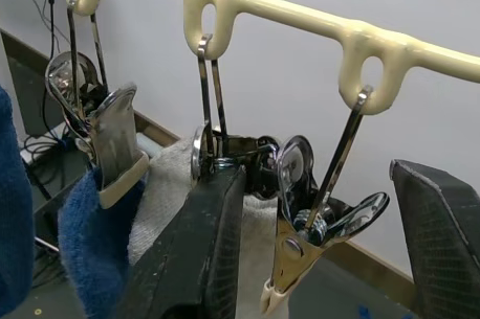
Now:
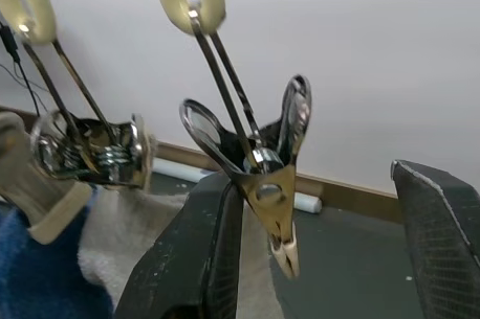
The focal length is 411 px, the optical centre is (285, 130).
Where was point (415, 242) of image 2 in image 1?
on the gripper
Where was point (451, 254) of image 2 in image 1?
on the gripper
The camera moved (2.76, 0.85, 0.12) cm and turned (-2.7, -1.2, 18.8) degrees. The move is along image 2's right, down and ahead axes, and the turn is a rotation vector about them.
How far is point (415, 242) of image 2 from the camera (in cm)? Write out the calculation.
Match in image 1: it moves with the camera, so can't triangulate
Depth: about 9.1 cm
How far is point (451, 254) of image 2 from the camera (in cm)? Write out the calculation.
Match in image 1: it moves with the camera, so can't triangulate
Depth: about 7.1 cm
